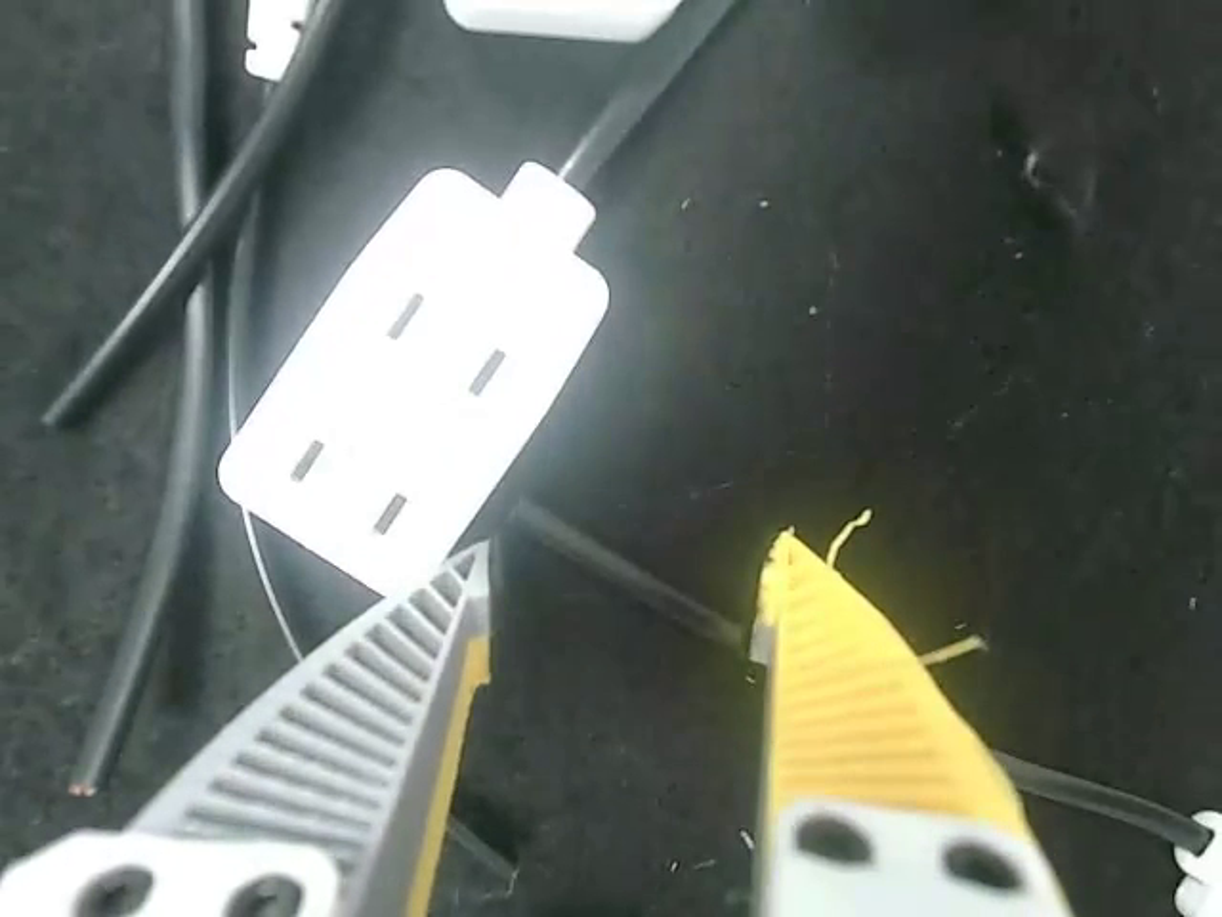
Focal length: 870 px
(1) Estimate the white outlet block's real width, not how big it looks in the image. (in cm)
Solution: about 3.0 cm
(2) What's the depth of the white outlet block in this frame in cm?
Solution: about 10.9 cm
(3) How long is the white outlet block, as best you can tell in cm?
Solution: about 5.8 cm
